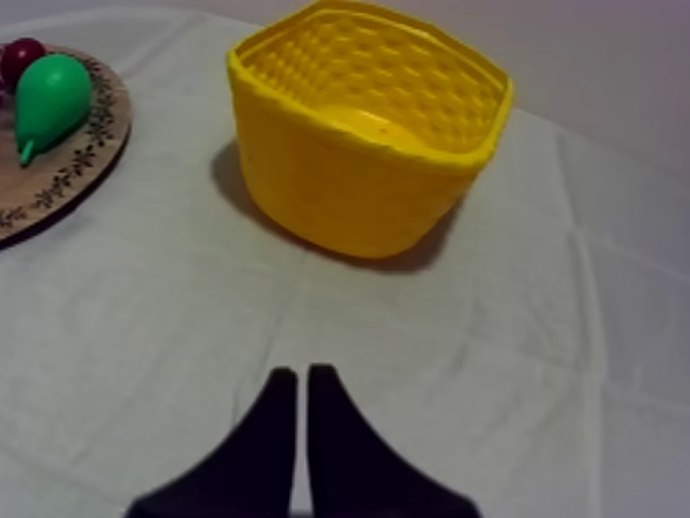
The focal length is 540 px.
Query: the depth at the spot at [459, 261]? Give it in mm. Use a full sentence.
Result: Measured from the camera, the spot at [459, 261] is 398 millimeters away.
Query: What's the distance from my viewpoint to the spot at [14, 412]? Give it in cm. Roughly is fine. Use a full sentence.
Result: The spot at [14, 412] sits 23 centimeters from the camera.
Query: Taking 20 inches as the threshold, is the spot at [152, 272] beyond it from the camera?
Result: no
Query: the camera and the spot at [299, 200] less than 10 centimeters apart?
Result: no
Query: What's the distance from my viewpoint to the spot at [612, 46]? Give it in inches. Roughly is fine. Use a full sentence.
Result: The spot at [612, 46] has a depth from the camera of 22 inches.
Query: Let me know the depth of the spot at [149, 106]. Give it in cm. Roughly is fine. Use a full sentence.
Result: The depth of the spot at [149, 106] is 44 centimeters.
